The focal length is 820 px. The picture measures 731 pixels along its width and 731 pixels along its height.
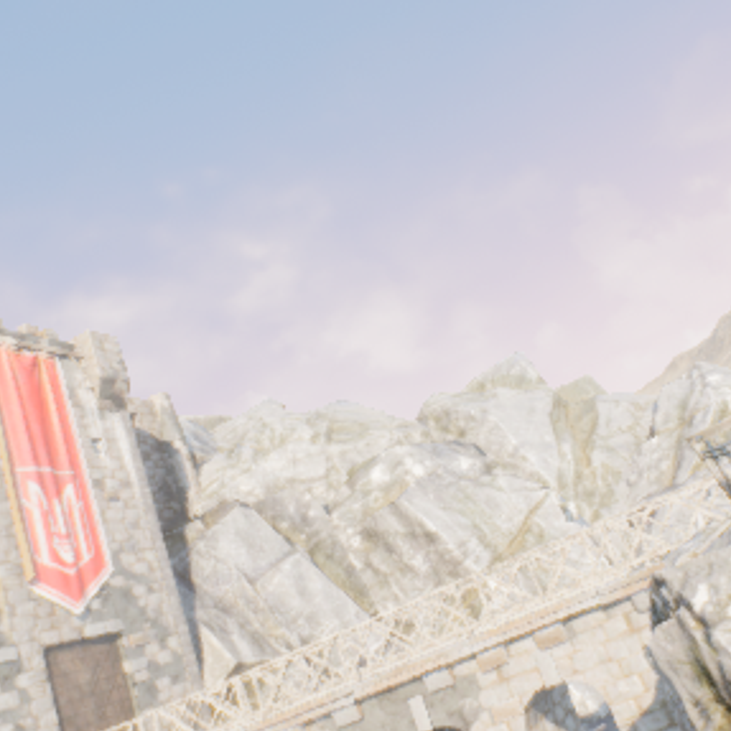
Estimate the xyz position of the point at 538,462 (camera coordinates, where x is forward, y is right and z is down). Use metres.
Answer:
(37.86, 8.33, 4.54)

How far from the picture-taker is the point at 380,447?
41228 millimetres

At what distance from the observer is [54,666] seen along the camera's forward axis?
23.9 m

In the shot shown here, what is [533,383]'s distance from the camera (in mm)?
43504

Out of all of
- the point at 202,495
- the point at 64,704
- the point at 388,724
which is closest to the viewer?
the point at 388,724

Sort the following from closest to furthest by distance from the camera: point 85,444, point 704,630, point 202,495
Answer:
1. point 704,630
2. point 85,444
3. point 202,495

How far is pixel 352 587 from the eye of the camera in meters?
35.4

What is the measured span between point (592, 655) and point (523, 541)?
1910 centimetres

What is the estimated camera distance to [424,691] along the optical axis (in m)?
18.0

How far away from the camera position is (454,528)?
1407 inches

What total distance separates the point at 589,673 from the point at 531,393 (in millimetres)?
26886

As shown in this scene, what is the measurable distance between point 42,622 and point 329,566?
46.6 ft

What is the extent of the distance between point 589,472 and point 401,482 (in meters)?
9.01

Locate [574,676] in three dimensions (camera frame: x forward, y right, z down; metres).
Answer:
(16.57, 4.37, 6.38)

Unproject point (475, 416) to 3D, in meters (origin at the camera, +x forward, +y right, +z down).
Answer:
(41.34, 5.80, 2.59)

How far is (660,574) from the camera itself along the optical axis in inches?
341

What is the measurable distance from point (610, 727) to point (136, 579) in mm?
17598

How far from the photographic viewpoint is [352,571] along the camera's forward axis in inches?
1418

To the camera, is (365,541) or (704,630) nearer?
(704,630)

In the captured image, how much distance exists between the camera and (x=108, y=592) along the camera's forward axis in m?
26.6

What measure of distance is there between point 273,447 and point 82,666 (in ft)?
54.8

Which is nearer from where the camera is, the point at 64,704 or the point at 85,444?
the point at 64,704

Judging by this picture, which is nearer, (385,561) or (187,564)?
(187,564)
